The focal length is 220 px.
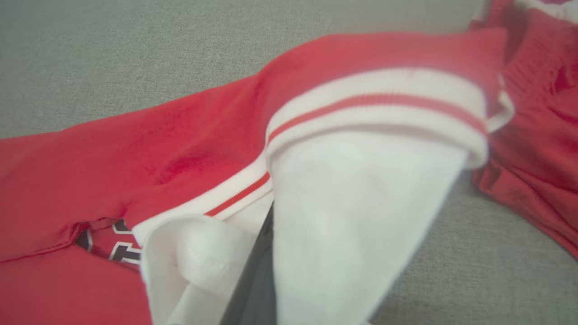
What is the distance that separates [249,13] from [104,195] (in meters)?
0.184

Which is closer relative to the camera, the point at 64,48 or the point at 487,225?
the point at 487,225

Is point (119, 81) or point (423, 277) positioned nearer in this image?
point (423, 277)

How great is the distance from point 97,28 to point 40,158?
5.73 inches

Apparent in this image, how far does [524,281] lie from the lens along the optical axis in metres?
0.100

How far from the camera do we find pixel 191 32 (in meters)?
0.191

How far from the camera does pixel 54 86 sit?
0.592ft

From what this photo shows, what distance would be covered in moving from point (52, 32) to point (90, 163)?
0.202m

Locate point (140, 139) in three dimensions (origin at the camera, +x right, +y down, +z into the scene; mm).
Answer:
(-96, -14, 143)

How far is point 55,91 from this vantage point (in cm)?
17.7

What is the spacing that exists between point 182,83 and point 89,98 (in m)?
0.078

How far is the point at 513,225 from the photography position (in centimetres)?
10.9

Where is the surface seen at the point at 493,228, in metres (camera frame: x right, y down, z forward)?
(0.106, 0.035, 0.110)

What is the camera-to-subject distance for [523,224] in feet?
0.358

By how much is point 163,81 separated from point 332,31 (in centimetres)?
14.0

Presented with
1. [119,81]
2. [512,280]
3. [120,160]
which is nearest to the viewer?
[512,280]

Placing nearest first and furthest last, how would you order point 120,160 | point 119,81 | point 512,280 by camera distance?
point 512,280
point 120,160
point 119,81

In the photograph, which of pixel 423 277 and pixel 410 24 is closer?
pixel 423 277

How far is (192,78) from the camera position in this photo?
168 mm

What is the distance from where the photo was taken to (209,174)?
127mm

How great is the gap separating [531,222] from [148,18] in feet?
1.063

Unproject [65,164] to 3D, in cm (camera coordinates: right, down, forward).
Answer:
(-14.8, 0.2, 14.2)

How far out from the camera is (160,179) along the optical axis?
0.134 metres
